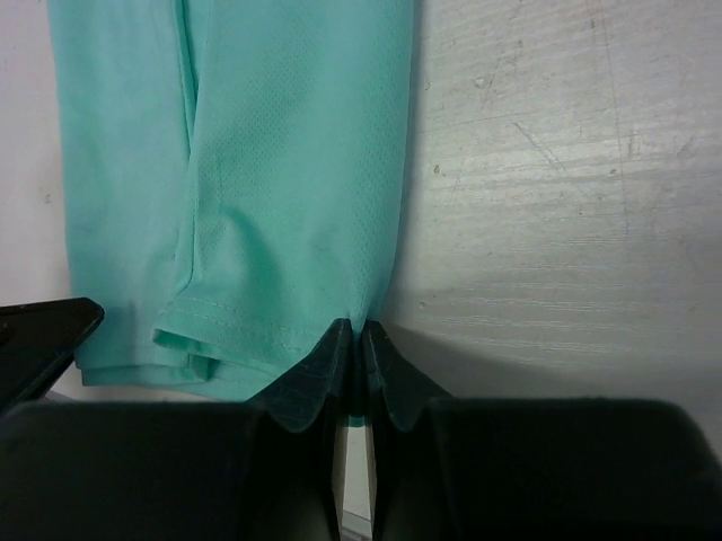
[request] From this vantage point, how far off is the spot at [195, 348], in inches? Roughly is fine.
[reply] 7 in
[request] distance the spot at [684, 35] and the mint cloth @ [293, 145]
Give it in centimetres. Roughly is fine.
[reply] 12 cm
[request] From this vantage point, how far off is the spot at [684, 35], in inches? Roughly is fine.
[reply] 4 in
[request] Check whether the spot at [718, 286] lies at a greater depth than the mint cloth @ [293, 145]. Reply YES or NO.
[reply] NO
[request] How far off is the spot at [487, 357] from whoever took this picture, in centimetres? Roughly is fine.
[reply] 13 cm
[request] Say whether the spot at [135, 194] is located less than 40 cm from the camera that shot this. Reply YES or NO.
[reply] YES
